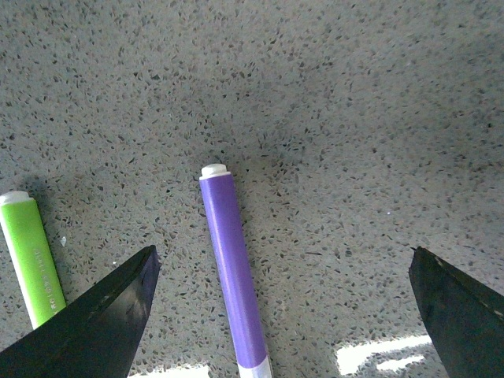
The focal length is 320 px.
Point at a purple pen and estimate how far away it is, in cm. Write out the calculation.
Position in the image: (216, 180)
Edges: (219, 275), (250, 269)
Size in the image = √((250 - 219)² + (275 - 269)²) = 32 px
Real size ≈ 1.5 cm
Depth = focal length · real size / size in the image = 320 · 1.5 / 32 = 15.0 cm
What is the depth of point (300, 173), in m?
0.154
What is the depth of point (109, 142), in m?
0.156
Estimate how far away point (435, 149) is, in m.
0.152
